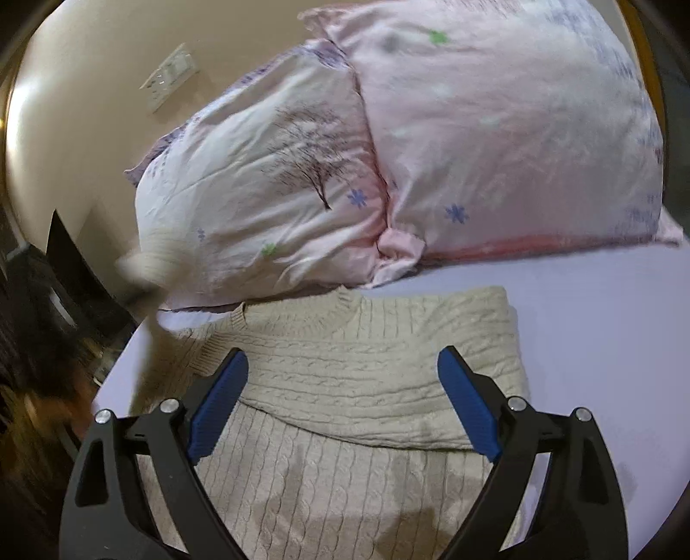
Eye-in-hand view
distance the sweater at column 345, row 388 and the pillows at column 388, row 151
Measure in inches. 10.0 inches.
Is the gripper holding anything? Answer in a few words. No, it's empty.
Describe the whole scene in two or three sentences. A beige knitted garment lies partly folded on a pale lavender surface, with one sleeve laid across its front. Behind it are two pale pillows printed with a bare tree and small blue and green shapes, in front of a beige wall with a white switch panel. An open black gripper with blue pads is in the foreground, and there is a dark, blurry area at the left.
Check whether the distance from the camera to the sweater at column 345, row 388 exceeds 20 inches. Nope.
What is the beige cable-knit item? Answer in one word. Sweater
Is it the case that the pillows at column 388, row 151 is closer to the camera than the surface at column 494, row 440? Nope.
